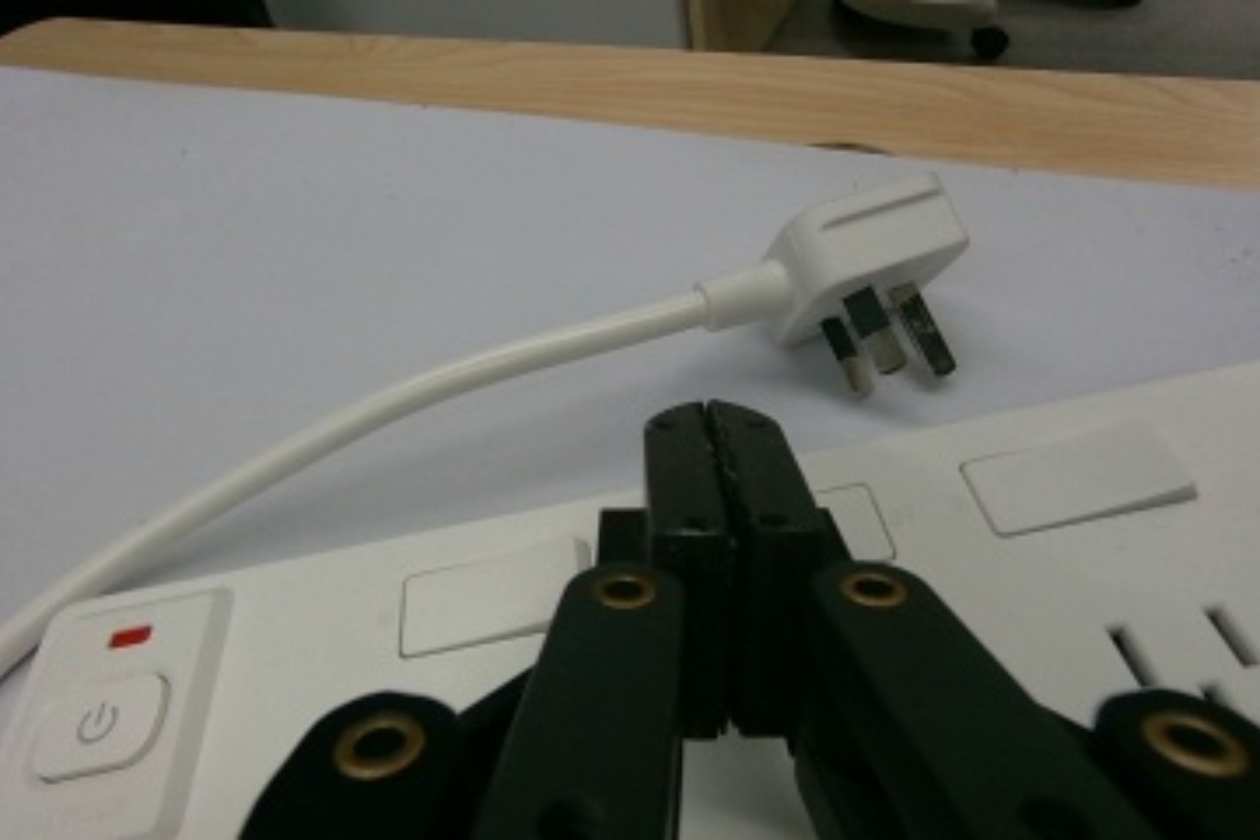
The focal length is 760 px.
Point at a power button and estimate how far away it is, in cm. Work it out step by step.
Location: (103, 726)
Opposite edges: (36, 742), (162, 714)
Apparent size = √((162 - 36)² + (742 - 714)²) = 129 px
True size ≈ 1.9 cm
Distance = focal length · true size / apparent size = 760 · 1.9 / 129 = 11.2 cm
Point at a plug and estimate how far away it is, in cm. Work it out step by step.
Location: (859, 253)
Opposite edges: (852, 198), (890, 372)
Apparent size = √((890 - 852)² + (372 - 198)²) = 178 px
True size ≈ 3.4 cm
Distance = focal length · true size / apparent size = 760 · 3.4 / 178 = 14.5 cm
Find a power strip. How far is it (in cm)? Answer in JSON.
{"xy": [1139, 526], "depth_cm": 10.6}
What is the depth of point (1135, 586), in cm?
10.0
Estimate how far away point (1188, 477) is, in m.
0.108
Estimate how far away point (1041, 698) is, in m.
0.091
